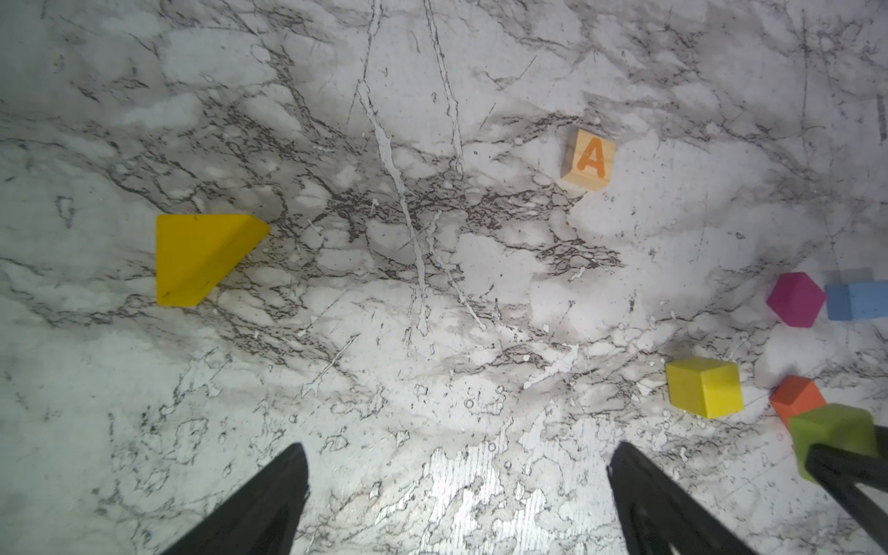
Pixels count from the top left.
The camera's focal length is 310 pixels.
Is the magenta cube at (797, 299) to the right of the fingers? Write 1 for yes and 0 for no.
1

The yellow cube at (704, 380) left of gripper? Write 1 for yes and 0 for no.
0

